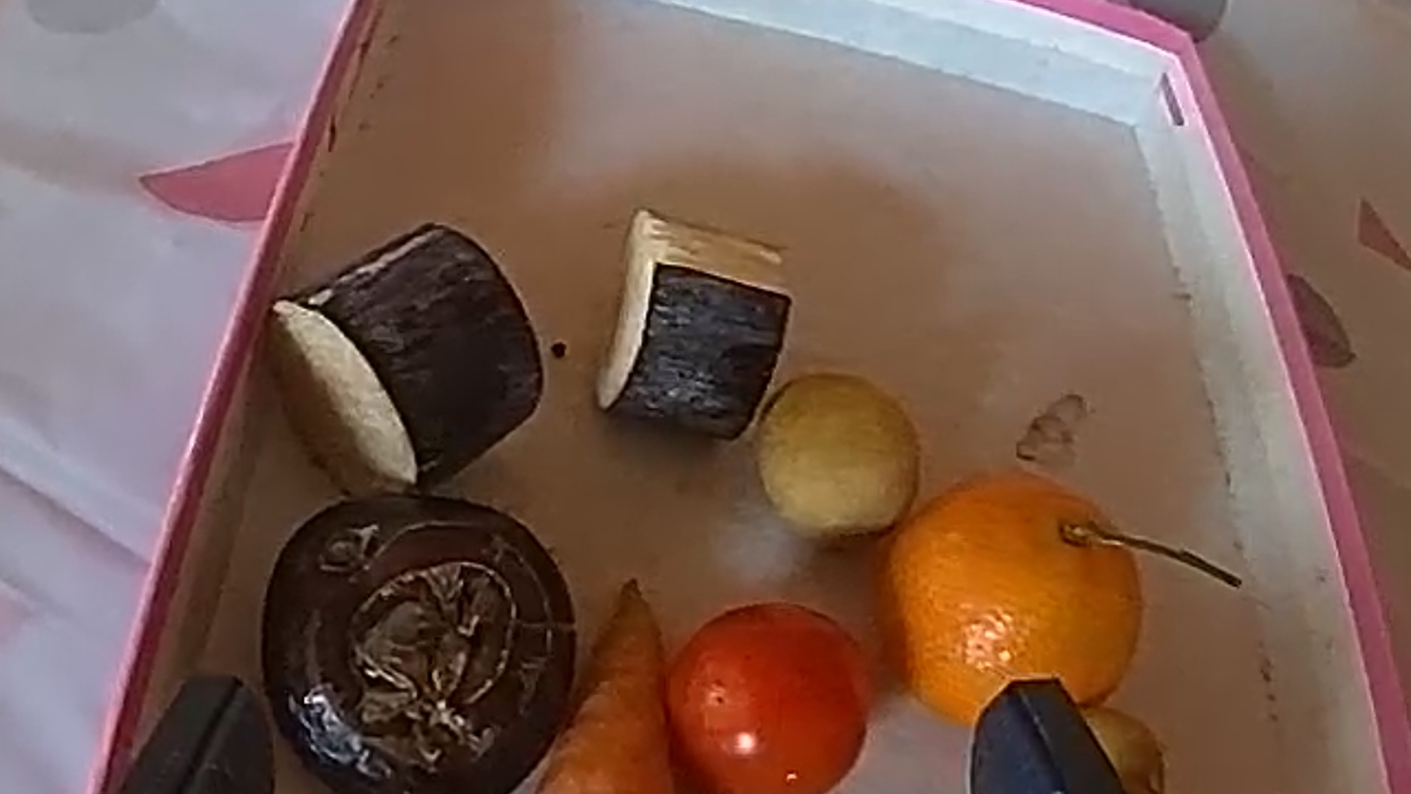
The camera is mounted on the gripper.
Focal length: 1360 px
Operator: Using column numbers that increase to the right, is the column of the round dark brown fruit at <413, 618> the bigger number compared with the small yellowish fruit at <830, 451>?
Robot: no
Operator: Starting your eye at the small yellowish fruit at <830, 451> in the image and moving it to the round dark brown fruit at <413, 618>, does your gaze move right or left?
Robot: left
